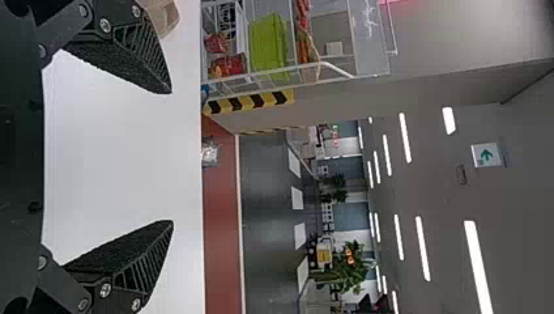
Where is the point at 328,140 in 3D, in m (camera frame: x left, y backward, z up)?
(-2.025, -12.168, 0.648)

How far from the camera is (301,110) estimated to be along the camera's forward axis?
2579 mm

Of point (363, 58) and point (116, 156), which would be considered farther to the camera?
point (363, 58)

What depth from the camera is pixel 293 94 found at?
2.301 m

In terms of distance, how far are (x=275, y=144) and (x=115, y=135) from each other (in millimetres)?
5155

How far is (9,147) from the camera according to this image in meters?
0.096

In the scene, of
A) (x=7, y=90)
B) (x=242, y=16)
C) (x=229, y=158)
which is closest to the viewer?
(x=7, y=90)

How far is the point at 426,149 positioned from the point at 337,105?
332.5 cm

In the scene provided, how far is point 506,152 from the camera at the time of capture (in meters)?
2.706

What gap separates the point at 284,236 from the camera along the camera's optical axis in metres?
5.332

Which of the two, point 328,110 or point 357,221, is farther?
point 357,221

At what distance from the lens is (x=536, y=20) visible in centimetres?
199.6

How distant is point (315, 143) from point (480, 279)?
6310mm

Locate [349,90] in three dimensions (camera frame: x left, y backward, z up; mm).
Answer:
(-538, -2238, 512)

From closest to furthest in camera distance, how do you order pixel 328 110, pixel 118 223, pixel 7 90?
pixel 7 90
pixel 118 223
pixel 328 110

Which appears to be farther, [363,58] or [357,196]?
[357,196]

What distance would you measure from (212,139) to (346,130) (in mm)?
10411

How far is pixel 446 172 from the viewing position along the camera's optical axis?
4257 millimetres

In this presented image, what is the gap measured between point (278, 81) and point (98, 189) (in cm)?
150.4

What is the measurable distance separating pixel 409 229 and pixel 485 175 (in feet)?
13.740

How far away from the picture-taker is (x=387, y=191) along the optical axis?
924.0 cm

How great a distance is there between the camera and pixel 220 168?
2.792 m

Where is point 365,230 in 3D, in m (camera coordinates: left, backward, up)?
(-3.393, -11.451, -3.037)
